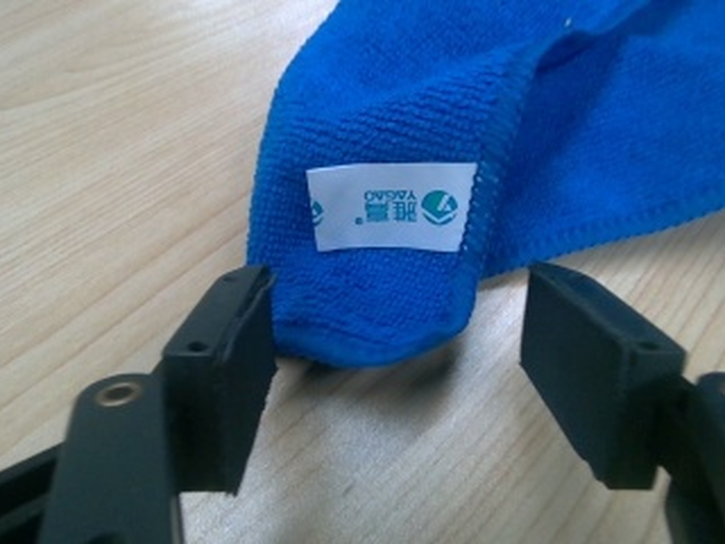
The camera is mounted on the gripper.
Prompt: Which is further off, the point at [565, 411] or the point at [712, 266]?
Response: the point at [712, 266]

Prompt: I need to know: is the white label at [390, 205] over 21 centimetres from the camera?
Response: no

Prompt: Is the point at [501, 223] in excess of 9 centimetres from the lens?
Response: yes

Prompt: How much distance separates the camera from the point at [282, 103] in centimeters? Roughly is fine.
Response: approx. 12 centimetres

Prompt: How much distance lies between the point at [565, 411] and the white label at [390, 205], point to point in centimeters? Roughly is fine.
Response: approx. 6 centimetres

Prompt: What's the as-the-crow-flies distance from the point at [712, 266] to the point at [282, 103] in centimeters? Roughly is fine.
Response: approx. 12 centimetres

